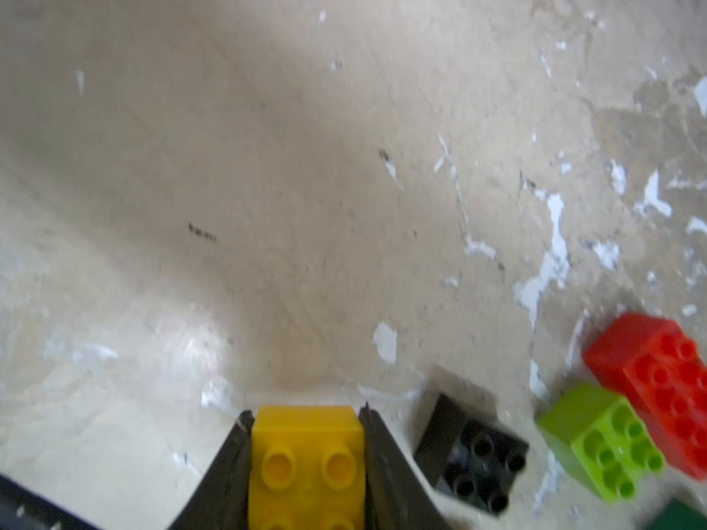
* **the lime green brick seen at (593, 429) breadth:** 3.7 cm.
